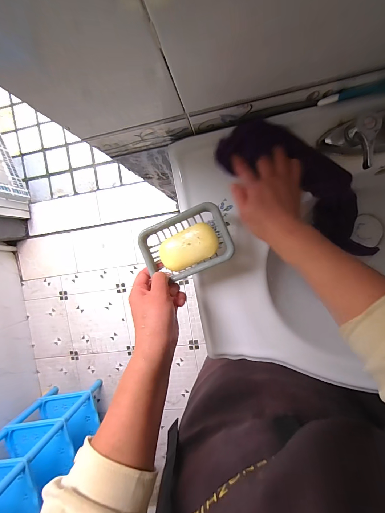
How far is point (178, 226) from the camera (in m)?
0.34
